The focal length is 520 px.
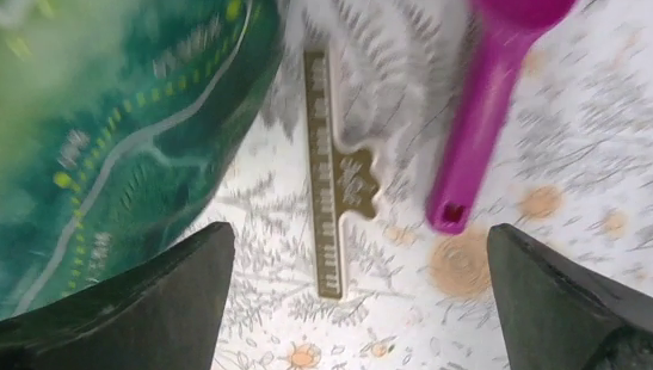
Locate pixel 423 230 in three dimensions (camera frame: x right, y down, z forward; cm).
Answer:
(5.7, 2.7, 30.2)

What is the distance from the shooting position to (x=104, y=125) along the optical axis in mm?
178

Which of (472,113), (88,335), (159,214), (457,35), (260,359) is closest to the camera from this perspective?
(88,335)

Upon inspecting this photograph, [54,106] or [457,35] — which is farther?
[457,35]

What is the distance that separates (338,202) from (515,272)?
18.2cm

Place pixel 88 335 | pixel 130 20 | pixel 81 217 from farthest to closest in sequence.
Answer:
pixel 81 217 > pixel 130 20 > pixel 88 335

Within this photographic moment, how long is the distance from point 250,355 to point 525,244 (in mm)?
253

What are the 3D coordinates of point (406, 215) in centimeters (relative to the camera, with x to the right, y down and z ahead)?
(4.7, 1.8, 30.0)

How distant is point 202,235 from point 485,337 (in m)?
0.238

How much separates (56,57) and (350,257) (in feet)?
0.653

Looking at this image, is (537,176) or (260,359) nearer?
(537,176)

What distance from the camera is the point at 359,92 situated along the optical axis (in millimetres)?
285

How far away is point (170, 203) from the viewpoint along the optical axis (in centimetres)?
21.9

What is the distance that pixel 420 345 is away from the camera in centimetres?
32.0

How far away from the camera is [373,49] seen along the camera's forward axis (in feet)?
0.915

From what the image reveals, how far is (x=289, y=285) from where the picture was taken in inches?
12.57

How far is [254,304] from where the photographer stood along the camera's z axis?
1.066 feet

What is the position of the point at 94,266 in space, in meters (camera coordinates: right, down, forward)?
(-0.090, 0.032, 0.208)

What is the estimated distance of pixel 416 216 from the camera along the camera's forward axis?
30.0 cm

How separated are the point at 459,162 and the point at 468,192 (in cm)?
1.8

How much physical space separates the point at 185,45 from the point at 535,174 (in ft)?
0.680

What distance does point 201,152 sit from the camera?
206 millimetres

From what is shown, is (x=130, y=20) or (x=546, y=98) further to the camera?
(x=546, y=98)
